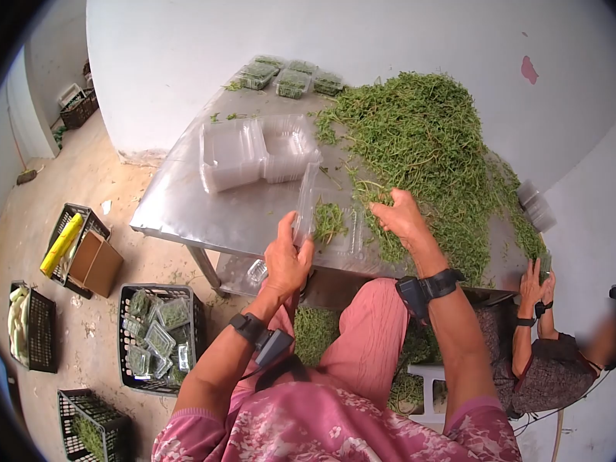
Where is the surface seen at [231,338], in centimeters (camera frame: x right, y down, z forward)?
(-11.7, 15.8, 31.4)

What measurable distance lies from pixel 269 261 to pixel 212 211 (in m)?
0.166

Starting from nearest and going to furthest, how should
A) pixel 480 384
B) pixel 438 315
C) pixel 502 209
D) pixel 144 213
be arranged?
pixel 480 384
pixel 438 315
pixel 144 213
pixel 502 209

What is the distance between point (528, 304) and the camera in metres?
0.462

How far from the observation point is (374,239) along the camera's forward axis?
0.493 metres

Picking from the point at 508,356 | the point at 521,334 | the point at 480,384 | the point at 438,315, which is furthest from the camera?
the point at 508,356

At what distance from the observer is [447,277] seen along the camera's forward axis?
0.984 feet

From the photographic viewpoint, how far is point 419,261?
0.325 m

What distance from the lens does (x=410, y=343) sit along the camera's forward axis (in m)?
1.150

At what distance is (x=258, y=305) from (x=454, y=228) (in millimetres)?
526

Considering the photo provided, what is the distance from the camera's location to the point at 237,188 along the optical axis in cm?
48.9

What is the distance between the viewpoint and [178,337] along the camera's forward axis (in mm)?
817

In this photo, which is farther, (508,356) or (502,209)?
(502,209)

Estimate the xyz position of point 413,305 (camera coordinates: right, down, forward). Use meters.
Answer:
(0.160, 0.114, 0.324)

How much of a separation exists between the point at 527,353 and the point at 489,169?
0.836 m

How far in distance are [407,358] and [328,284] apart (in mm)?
669

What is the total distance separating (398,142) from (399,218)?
373 mm

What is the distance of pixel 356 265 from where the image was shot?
45.5 centimetres

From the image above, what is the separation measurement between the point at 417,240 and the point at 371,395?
1.039 feet

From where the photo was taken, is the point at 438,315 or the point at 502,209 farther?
the point at 502,209

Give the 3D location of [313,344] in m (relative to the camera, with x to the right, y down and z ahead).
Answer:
(0.018, 0.546, 1.052)

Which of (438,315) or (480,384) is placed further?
(438,315)

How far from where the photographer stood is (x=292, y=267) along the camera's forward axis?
37.0cm
